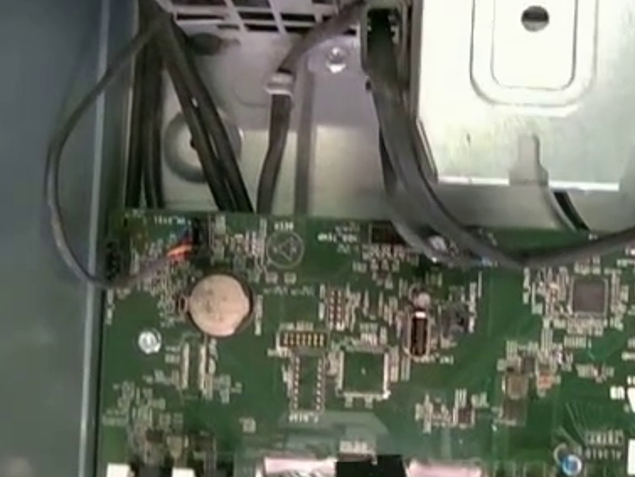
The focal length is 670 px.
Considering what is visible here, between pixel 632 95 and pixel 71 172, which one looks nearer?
pixel 632 95

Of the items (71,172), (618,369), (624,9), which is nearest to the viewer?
(624,9)

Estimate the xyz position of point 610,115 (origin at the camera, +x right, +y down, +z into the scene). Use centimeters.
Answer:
(6.2, -2.6, 13.9)

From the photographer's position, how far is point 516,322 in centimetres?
22.3

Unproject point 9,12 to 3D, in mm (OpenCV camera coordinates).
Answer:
(-74, -54, 158)

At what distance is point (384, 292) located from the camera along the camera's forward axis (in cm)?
22.4

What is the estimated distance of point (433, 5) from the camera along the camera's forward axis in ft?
0.460

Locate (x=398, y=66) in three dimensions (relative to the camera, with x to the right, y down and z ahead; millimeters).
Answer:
(19, -41, 159)

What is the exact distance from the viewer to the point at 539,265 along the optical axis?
209 millimetres

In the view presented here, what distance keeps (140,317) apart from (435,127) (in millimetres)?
131

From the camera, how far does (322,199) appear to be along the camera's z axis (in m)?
0.238

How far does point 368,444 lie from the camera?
0.226 meters

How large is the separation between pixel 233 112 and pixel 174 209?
0.135ft

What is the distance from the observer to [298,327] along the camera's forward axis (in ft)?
0.741

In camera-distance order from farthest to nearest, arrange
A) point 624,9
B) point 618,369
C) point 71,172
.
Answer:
point 618,369 → point 71,172 → point 624,9

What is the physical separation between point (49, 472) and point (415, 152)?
142 mm

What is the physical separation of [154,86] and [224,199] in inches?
1.92

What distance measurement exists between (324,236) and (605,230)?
0.326 ft

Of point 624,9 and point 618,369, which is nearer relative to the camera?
point 624,9

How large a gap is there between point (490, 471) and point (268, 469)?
0.074m

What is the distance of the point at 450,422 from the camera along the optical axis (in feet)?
0.737

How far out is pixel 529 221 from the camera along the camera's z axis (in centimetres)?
23.4

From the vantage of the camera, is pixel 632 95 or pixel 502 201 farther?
pixel 502 201
